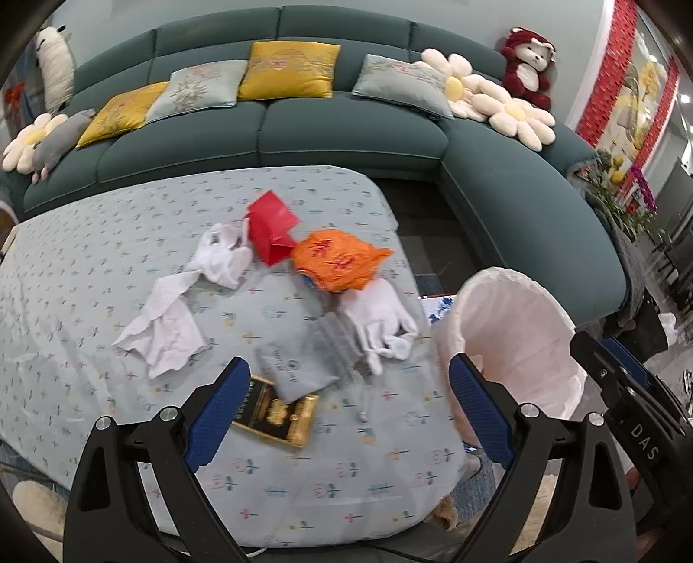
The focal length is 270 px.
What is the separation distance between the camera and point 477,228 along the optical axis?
736mm

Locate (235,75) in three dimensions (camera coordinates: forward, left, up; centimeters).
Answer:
(82.5, 48.5, 89.5)

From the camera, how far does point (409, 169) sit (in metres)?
0.955

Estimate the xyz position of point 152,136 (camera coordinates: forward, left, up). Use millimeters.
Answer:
(679, 722, 539)

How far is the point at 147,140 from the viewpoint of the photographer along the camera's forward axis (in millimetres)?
668

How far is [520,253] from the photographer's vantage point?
1.879ft

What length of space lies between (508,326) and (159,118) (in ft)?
4.327

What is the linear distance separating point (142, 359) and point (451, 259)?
1.044 meters

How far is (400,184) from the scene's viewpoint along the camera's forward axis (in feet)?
4.200

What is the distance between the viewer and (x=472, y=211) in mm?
745

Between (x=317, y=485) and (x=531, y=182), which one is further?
(x=531, y=182)

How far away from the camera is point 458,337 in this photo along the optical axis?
26.7 cm

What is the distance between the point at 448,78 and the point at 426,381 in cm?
149.5

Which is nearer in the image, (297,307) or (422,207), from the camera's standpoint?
(297,307)

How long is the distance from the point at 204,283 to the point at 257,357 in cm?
12.6

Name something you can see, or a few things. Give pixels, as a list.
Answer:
- floral-clothed table [87, 277]

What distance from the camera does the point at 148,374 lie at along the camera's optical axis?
0.224 meters

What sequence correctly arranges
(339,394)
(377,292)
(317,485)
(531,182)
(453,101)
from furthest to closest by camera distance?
(453,101)
(531,182)
(377,292)
(339,394)
(317,485)
